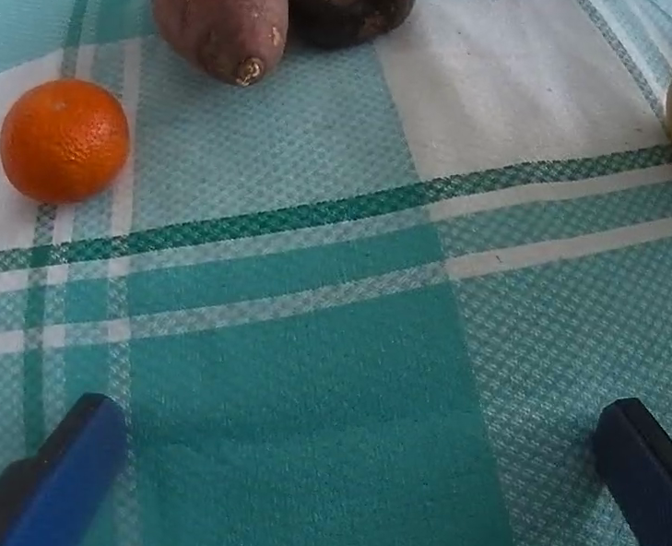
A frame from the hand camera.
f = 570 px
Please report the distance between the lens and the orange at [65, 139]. 12.5 cm
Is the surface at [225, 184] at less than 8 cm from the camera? no
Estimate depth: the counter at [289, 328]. 12.3 cm
